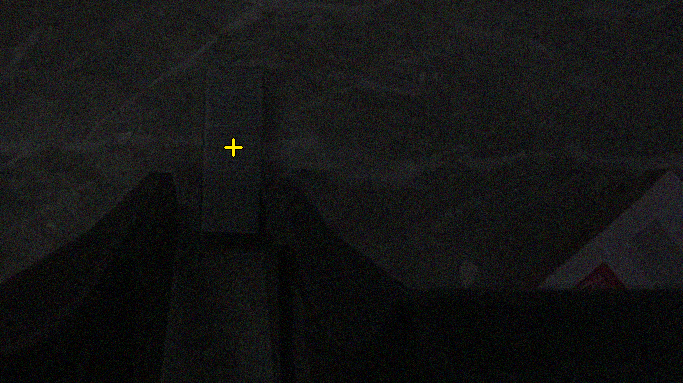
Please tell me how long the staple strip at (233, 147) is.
3.9 cm.

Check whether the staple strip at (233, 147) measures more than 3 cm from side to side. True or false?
False.

